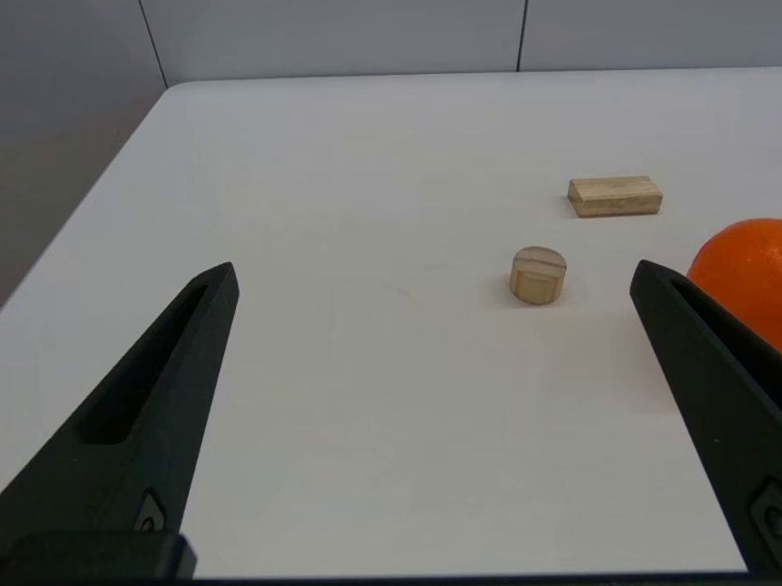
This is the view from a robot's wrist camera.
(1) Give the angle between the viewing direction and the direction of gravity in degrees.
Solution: 47
